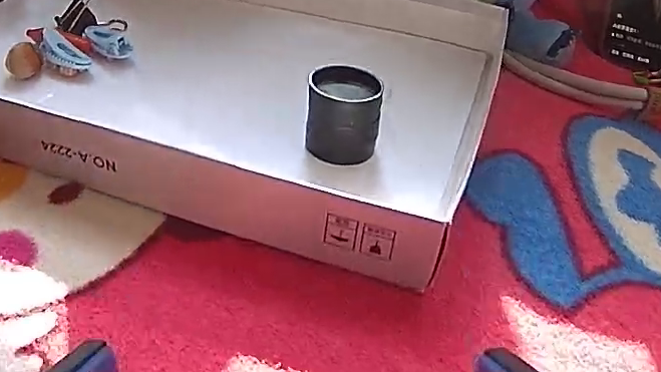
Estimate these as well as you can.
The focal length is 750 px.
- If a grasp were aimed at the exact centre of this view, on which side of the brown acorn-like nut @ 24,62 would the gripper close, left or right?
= right
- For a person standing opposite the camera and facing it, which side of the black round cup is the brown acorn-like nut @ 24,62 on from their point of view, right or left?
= right
